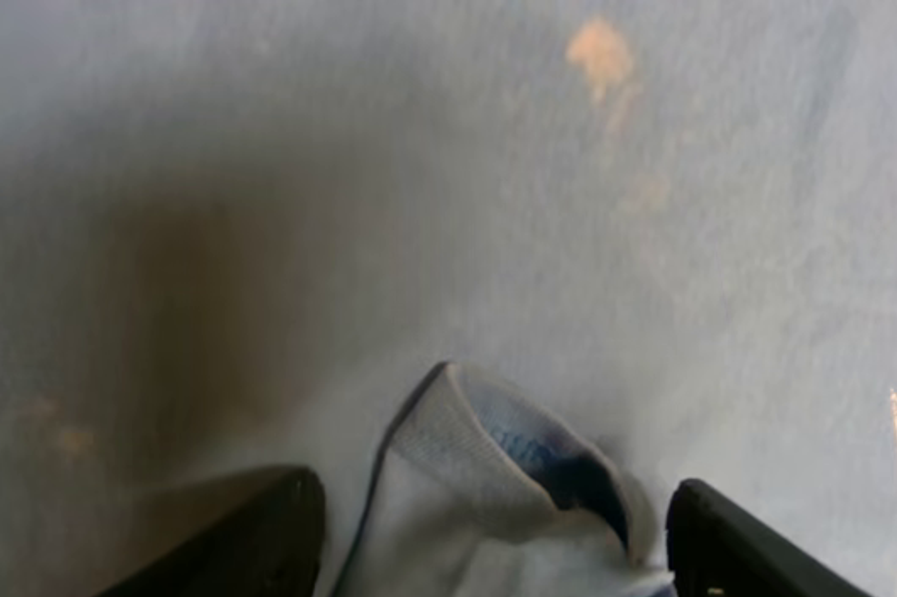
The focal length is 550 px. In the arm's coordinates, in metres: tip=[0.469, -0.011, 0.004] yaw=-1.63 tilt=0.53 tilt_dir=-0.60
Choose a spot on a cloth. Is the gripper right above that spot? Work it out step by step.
Cloth: pixel (495, 526)
Going straight down, the gripper lands at: (487, 491)
Error right in the image ≈ 0.001 m
Error up in the image ≈ -0.007 m
Image right, in the arm's axes = (cos(yaw), sin(yaw)) = (cos(-1.63), sin(-1.63)) = (-0.059, -0.998)
Image up, in the arm's axes = (-sin(yaw), cos(yaw)) = (0.998, -0.059)
Move = error right × image right + error up × image up = 0.001 × (-0.059, -0.998) + (-0.007) × (0.998, -0.059) = (-0.007, -0.001) m
Goal = tip + move = (0.469, -0.011) + (-0.007, -0.001) = (0.462, -0.012) m
Length of the move = √((-0.007)² + (-0.001)²) = 0.007 m
Lined up (within 0.02 m)? 0.007 < 0.02, so yes
